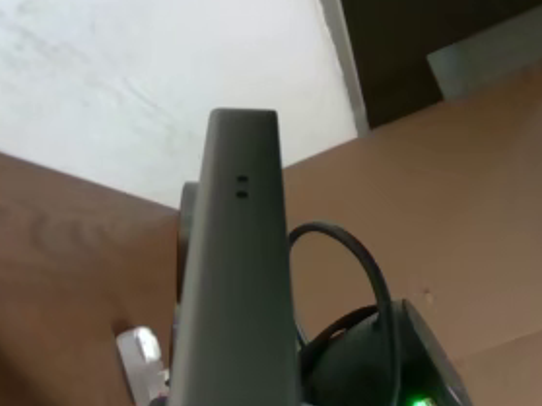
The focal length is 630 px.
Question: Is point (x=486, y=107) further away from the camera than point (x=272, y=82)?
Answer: Yes.

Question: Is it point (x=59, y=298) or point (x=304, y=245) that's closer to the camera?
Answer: Point (x=59, y=298).

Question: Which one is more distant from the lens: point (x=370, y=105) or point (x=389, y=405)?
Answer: Point (x=370, y=105).

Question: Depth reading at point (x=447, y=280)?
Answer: 1058 mm.

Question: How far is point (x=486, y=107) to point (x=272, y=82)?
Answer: 488 mm.

